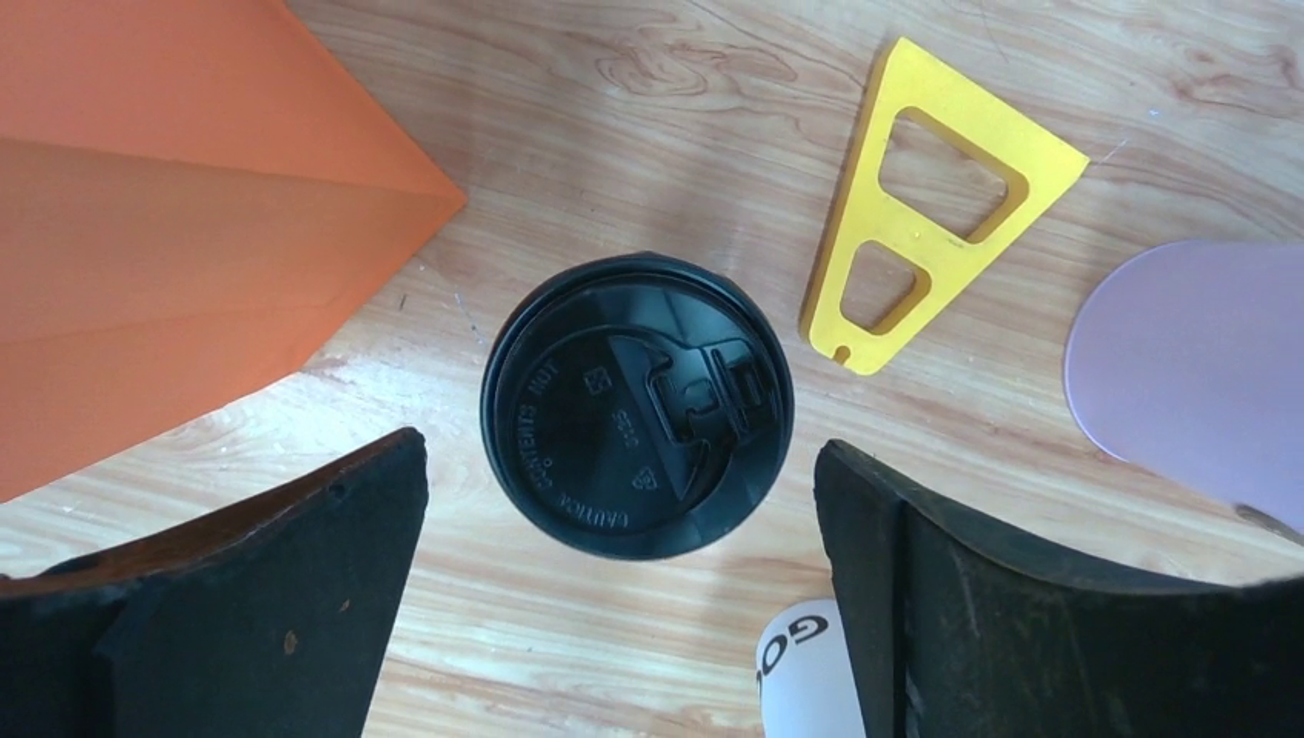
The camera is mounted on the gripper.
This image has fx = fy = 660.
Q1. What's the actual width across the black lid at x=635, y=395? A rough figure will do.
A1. ~0.08 m

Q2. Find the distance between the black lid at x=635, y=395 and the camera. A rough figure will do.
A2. ~0.18 m

